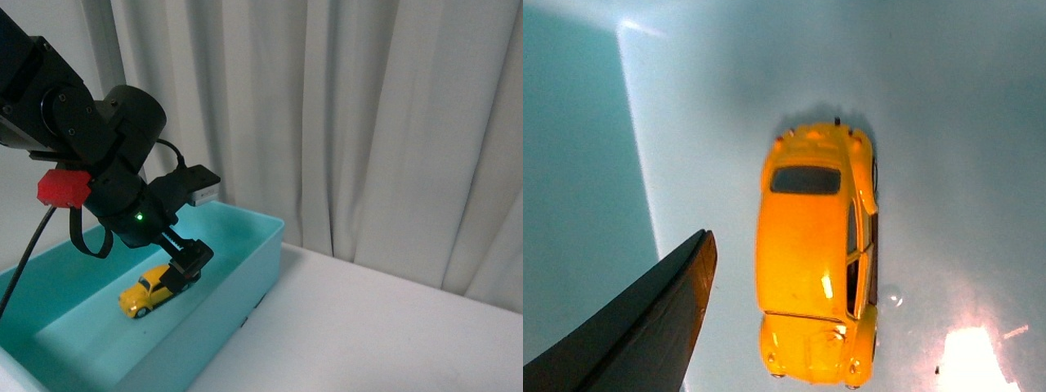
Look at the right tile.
approach-axis distance from the fingertips to the yellow beetle toy at (816, 265)	2.6 cm
Vertical direction from the tool axis to the yellow beetle toy at (816, 265) in wrist view	down
the yellow beetle toy at (816, 265) L/R of the jaws	left
